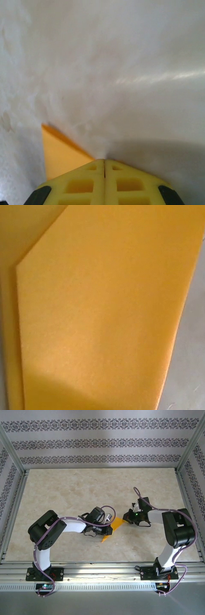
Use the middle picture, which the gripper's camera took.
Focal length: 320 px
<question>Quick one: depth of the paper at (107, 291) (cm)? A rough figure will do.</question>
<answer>I'd say 8 centimeters.</answer>
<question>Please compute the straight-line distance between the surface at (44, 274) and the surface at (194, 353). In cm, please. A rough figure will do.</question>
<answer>About 6 centimeters.</answer>
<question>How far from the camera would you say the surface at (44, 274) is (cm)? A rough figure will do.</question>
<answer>Close to 7 centimeters.</answer>
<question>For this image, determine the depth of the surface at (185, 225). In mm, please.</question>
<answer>Somewhere near 95 millimeters.</answer>
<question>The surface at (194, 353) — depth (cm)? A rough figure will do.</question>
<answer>About 10 centimeters.</answer>
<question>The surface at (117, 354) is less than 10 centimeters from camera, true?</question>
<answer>yep</answer>
